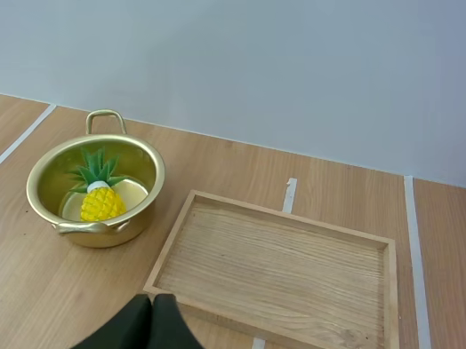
Operator: Longest side of the wooden tray at pixel (301, 283) — how long?
Options: 546 mm | 1148 mm | 2413 mm | 260 mm
Robot: 260 mm
